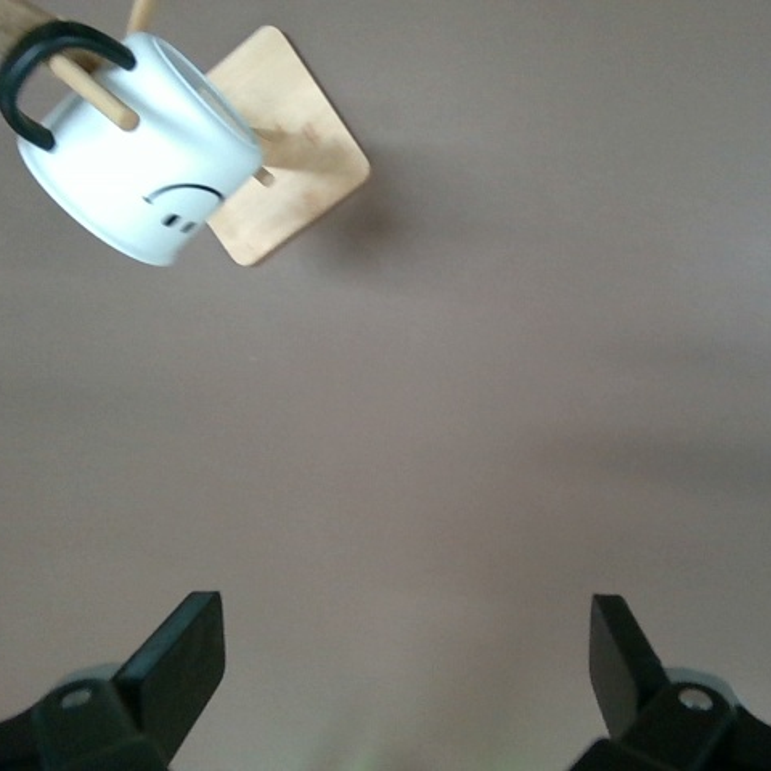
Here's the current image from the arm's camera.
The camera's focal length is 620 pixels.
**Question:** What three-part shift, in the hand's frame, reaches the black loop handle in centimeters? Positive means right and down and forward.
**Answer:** -16.5, -20.8, 12.6

